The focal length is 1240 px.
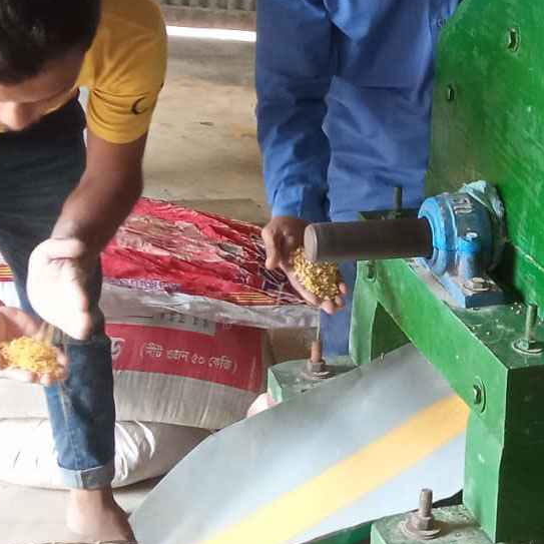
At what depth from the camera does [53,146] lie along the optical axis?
2187 millimetres

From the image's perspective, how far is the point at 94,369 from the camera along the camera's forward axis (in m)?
2.33

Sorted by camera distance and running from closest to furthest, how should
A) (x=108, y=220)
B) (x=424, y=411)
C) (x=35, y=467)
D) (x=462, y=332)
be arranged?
(x=462, y=332) < (x=424, y=411) < (x=108, y=220) < (x=35, y=467)

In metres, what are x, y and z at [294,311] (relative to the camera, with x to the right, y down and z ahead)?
(0.05, 0.09, 2.80)

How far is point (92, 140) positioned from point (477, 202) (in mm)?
798

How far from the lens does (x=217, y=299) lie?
9.18 ft

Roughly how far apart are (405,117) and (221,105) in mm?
3458

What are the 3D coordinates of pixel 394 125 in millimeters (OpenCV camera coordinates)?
(238, -285, 2399)

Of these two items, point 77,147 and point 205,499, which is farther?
point 77,147

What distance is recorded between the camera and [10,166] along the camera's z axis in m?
2.17

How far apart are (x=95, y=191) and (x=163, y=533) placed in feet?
2.05

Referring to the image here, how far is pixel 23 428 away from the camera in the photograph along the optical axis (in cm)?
273

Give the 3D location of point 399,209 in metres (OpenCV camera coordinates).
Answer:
(0.17, -0.08, 1.68)

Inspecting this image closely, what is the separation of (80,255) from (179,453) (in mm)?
837

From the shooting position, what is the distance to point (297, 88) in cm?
231

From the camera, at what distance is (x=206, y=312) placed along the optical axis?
2.78m

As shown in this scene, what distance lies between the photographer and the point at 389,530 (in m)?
1.43

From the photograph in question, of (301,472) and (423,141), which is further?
(423,141)

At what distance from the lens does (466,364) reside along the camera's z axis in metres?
1.42

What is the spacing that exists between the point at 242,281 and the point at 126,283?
29 centimetres

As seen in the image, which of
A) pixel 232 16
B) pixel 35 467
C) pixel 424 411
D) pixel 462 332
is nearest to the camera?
pixel 462 332

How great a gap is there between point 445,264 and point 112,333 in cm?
136
